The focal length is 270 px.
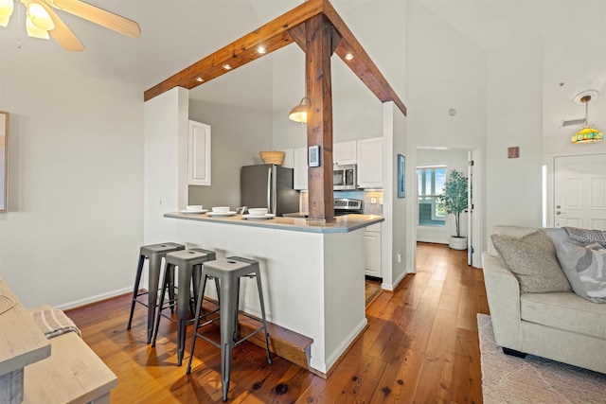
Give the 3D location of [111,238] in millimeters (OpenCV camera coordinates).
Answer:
(-2312, 445, 3215)

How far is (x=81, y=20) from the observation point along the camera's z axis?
2701 mm

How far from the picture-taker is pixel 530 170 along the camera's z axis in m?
4.00

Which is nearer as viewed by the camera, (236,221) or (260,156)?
(236,221)

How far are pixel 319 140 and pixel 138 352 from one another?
2.17m

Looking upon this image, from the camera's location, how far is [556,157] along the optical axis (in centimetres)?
566

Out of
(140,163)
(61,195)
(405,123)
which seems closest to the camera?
(61,195)

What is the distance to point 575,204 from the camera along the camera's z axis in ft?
18.0

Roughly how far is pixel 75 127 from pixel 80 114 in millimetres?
147

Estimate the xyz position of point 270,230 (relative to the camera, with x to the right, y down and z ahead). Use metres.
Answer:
(-0.26, 0.23, 2.12)

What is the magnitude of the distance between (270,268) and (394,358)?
1.17m

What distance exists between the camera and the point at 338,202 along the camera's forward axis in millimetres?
4305

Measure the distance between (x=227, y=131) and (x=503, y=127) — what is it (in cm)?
440

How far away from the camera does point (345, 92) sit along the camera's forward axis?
460cm

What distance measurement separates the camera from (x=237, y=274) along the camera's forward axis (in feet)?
5.86

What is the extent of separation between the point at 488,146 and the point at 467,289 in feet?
7.76

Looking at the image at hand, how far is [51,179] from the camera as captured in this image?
9.02 ft

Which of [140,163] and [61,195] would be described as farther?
[140,163]

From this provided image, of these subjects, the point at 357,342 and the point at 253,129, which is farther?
the point at 253,129

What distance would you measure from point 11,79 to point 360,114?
4.15 meters

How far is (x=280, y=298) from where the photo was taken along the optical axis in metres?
2.09

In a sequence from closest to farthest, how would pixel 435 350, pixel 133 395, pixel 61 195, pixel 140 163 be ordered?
1. pixel 133 395
2. pixel 435 350
3. pixel 61 195
4. pixel 140 163

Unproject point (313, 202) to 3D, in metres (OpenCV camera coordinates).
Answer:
(0.08, 0.00, 2.05)
